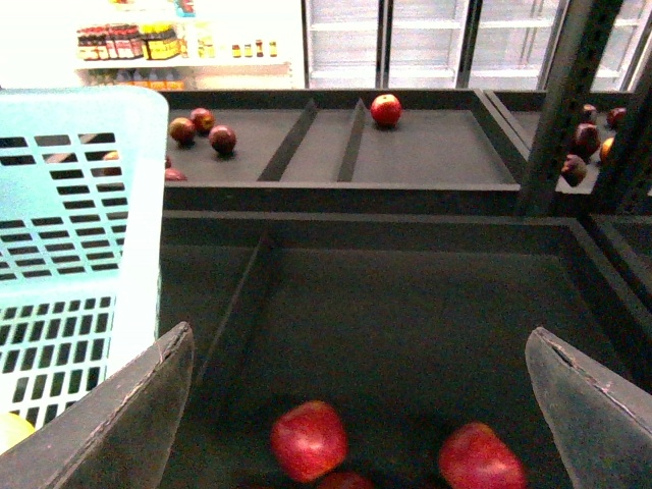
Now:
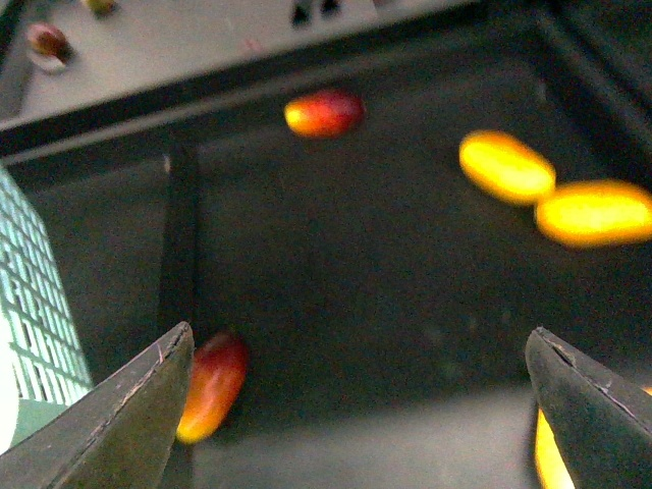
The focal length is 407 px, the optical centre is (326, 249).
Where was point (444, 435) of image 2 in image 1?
out of view
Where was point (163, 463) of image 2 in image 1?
on the gripper
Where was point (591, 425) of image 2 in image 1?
on the gripper
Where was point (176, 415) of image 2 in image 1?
on the gripper
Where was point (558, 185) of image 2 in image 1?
hidden
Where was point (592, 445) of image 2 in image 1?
on the gripper
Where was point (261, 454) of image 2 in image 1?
out of view
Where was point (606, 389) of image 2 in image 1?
on the gripper
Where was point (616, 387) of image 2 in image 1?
on the gripper
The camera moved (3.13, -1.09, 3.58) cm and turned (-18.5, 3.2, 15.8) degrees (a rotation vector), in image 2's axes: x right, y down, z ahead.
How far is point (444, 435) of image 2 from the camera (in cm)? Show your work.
Same point in image 1: out of view, so can't triangulate
Estimated depth ≈ 42.5 cm
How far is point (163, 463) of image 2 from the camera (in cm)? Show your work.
Same point in image 1: it moves with the camera, so can't triangulate
Estimated depth ≈ 8.7 cm
